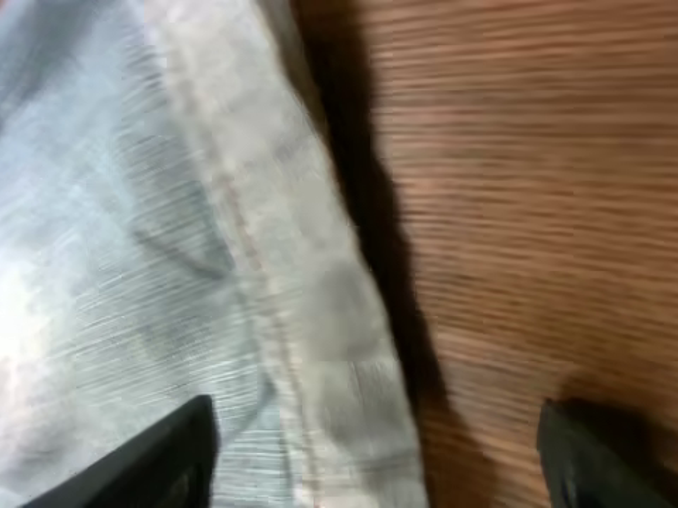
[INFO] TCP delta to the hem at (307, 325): left by 0.021 m, up by 0.005 m and forward by 0.028 m
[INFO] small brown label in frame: no
